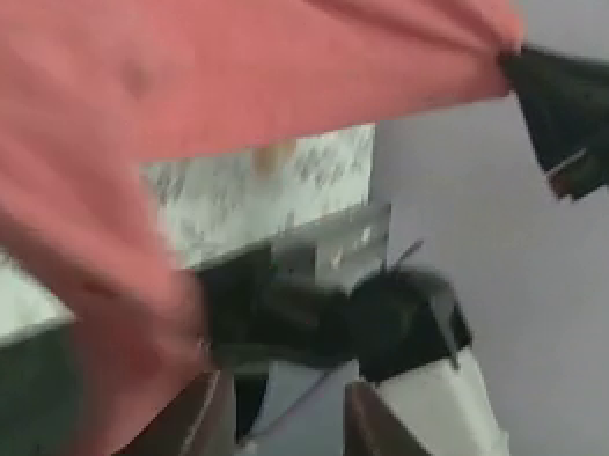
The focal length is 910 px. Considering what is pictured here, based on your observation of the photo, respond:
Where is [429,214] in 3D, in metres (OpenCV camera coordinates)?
(0.120, -0.013, 0.884)

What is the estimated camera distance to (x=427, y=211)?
884 mm

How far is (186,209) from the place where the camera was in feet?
1.781

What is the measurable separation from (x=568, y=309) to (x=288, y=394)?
0.947ft

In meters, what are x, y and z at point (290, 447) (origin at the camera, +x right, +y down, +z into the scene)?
(-0.012, 0.186, 0.758)

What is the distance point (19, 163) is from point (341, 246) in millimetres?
555

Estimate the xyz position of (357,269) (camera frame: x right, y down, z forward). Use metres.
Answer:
(0.049, 0.039, 0.849)

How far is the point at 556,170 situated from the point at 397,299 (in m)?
0.124

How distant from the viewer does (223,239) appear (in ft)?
1.941

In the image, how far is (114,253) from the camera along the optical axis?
0.273 meters

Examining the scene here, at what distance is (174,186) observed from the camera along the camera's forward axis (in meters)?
0.528

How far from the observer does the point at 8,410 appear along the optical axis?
414 mm

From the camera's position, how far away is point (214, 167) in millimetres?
567

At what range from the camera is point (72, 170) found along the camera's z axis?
26.7 cm

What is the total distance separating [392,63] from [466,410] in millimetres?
217

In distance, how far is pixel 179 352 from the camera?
0.299 m

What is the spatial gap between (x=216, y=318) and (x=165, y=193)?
11.5cm
